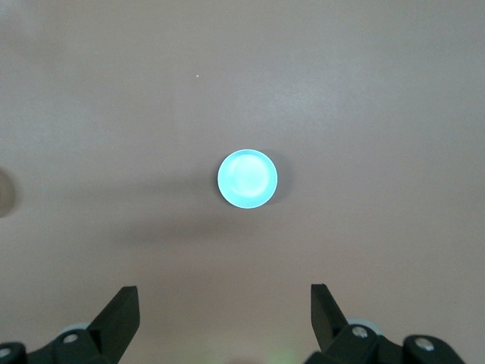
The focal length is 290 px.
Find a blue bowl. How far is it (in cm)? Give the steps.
Position in the image: (248, 176)
Endpoints: (217, 178), (276, 178)
Apparent size = 276 - 217 = 59 px
True size ~ 12.2 cm
Distance = focal length * true size / apparent size = 290 * 12.2 / 59 = 60.0 cm
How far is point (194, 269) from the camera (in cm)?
67.4
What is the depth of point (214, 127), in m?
0.615
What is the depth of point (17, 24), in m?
0.590
